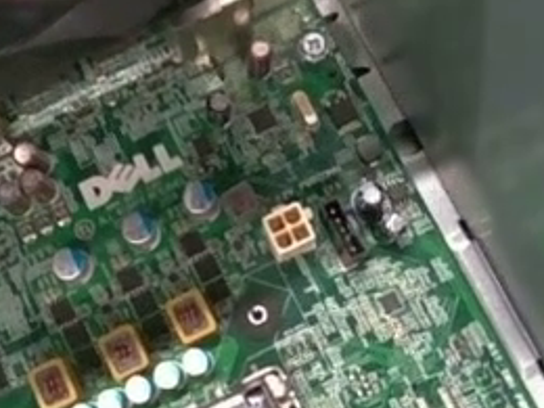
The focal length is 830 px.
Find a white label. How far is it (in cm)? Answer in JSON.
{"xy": [124, 178], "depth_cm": 21.3}
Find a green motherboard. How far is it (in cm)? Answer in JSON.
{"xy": [170, 325], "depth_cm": 20.4}
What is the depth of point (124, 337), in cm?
19.8
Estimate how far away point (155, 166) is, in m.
0.214
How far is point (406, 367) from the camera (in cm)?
20.1
